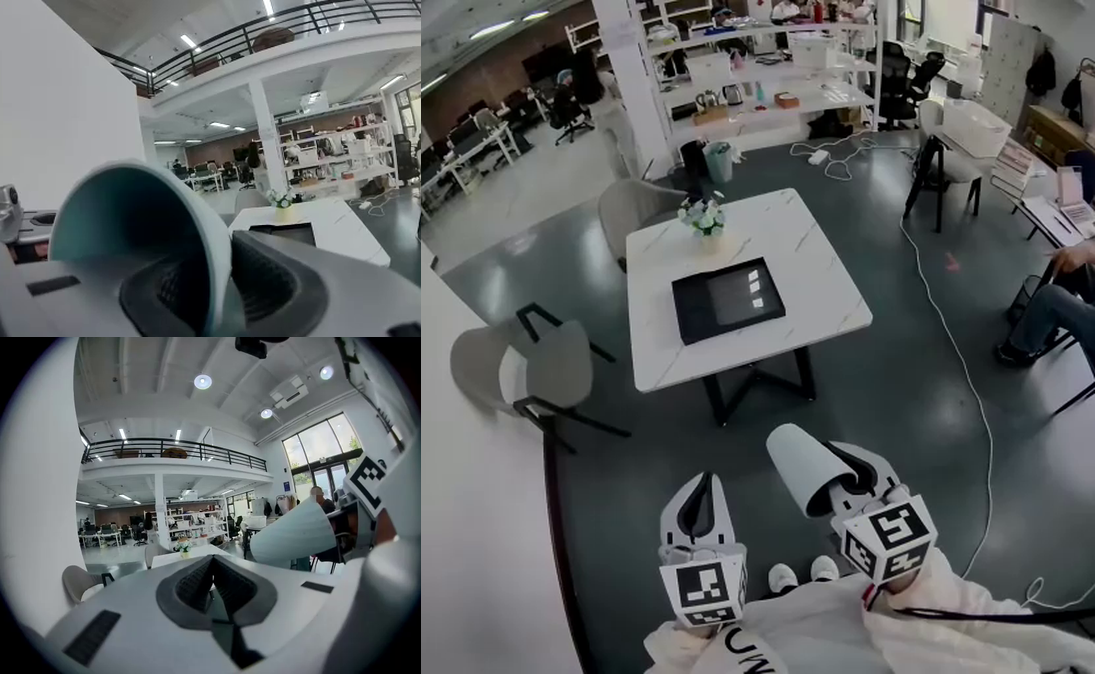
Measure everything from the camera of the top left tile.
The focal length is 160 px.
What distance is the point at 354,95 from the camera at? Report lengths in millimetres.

4064 millimetres

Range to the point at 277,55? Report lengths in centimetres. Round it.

218 centimetres

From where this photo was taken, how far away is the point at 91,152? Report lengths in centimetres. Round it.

107 centimetres

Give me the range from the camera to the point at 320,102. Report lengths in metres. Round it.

2.20 metres

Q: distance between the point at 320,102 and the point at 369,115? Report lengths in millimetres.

943 millimetres

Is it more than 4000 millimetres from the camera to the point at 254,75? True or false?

false

